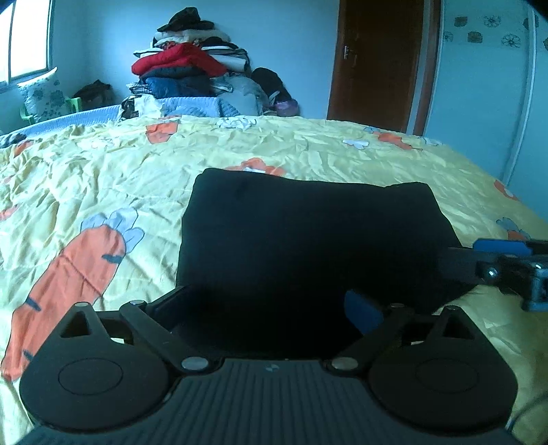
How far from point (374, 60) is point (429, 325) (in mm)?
2578

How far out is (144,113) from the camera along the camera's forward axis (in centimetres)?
73.5

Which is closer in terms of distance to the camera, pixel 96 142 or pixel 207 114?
pixel 96 142

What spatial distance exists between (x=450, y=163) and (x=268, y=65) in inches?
81.38

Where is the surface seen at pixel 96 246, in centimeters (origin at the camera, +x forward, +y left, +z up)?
(21.2, 17.6, -1.7)

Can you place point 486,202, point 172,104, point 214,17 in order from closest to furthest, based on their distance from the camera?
point 486,202 < point 172,104 < point 214,17

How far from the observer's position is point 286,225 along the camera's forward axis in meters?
0.215

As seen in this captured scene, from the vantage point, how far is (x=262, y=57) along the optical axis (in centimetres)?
193.3

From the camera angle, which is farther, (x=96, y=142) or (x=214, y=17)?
(x=214, y=17)

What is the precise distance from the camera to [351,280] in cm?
17.5

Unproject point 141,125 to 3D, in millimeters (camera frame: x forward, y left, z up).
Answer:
(550, 329, 265)

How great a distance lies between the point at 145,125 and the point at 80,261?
48.4cm

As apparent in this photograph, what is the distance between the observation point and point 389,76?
76.03 inches

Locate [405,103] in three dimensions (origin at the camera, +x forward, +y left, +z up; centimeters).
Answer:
(206.6, -134.5, 126.0)

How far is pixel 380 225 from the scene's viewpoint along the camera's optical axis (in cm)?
22.0

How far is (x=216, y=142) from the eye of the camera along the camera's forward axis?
0.456m

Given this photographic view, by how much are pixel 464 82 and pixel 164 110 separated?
4.463 ft

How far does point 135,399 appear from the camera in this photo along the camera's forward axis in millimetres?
43

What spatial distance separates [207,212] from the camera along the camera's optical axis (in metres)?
0.225

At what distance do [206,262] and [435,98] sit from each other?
1.555m

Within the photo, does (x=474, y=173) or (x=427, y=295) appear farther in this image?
(x=474, y=173)

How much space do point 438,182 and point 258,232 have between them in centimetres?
37.2

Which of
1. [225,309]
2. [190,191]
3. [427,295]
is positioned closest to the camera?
[225,309]
